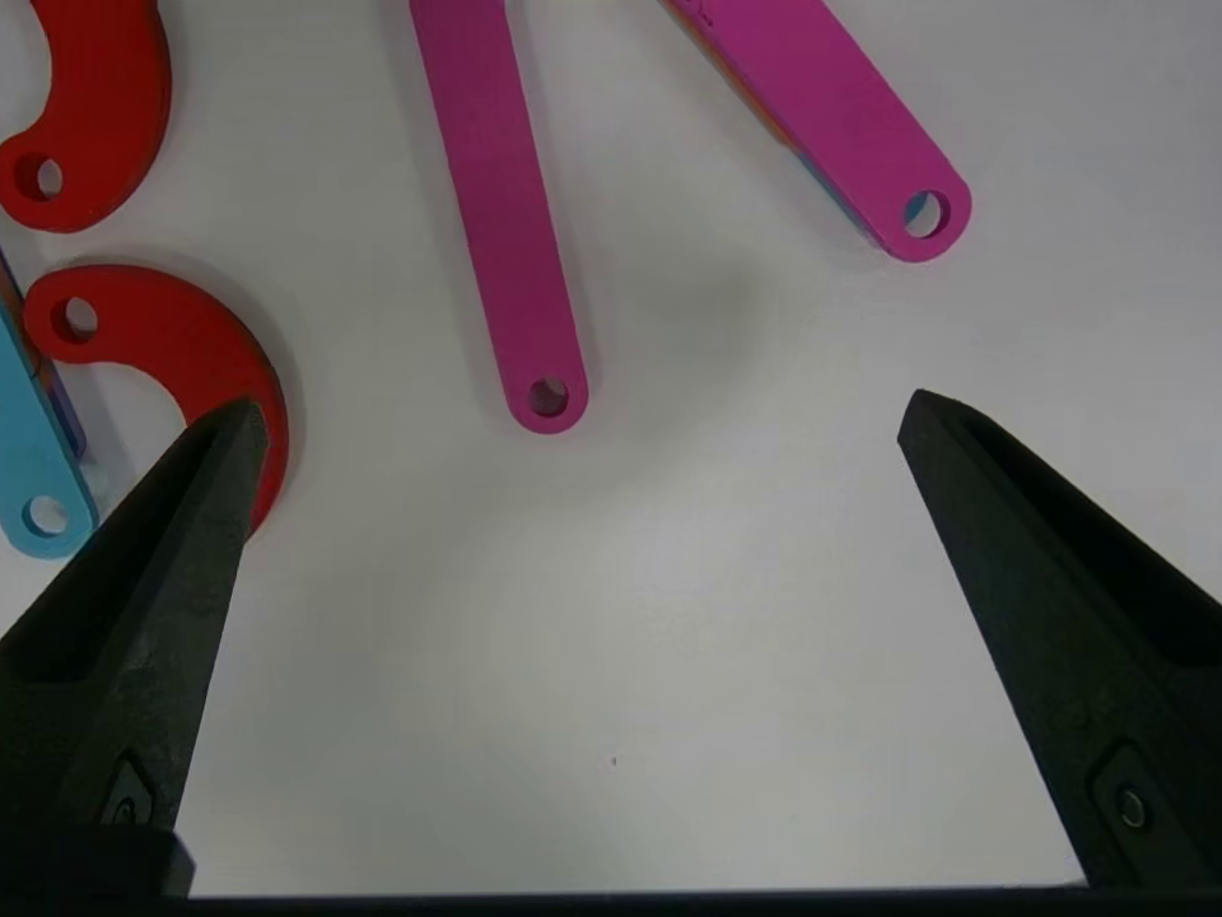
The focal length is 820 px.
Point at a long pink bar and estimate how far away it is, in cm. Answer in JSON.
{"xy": [537, 322], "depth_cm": 17.6}
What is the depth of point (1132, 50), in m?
0.170
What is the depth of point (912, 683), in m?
0.208
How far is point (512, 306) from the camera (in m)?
0.176
